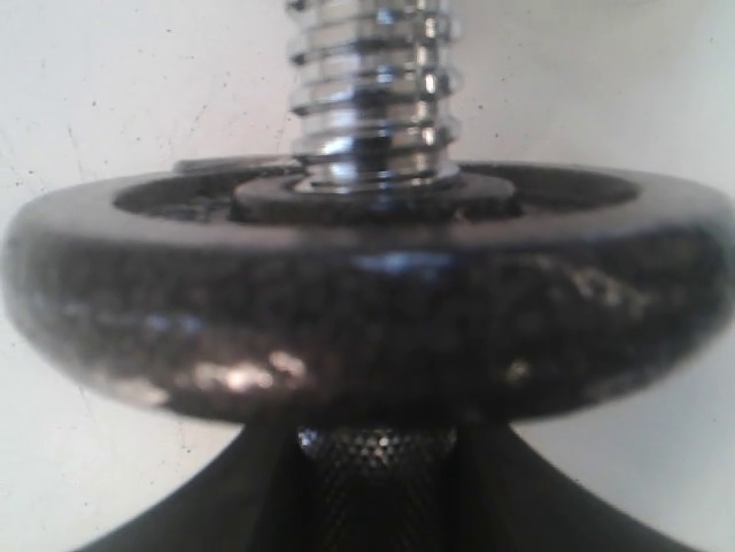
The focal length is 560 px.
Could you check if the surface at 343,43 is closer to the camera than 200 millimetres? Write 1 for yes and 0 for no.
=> 1
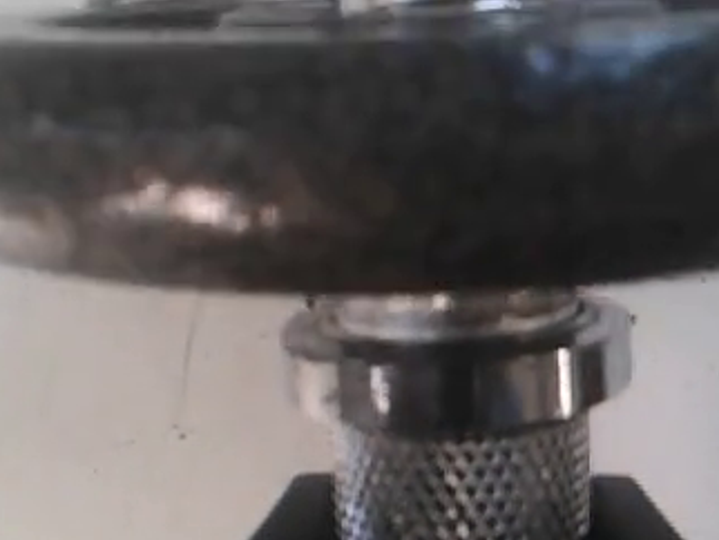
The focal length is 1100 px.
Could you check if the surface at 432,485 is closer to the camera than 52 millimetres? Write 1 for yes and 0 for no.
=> 0
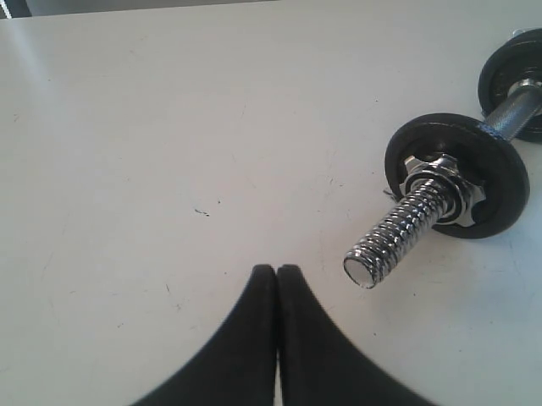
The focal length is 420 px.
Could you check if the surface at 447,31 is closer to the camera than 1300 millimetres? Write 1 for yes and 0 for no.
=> 1
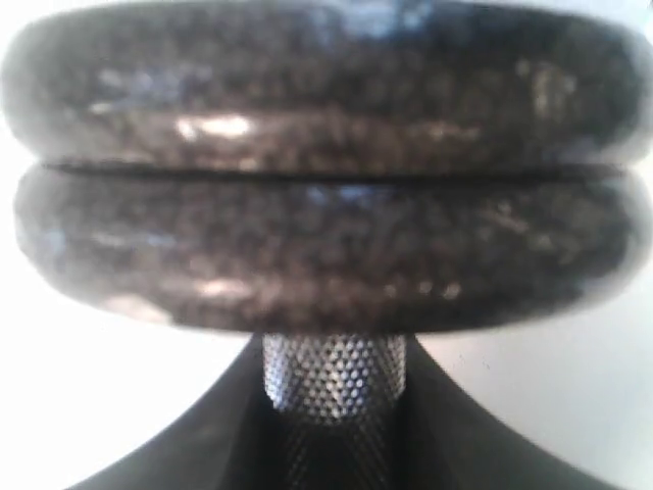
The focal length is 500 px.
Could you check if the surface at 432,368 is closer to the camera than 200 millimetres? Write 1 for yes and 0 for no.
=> 1
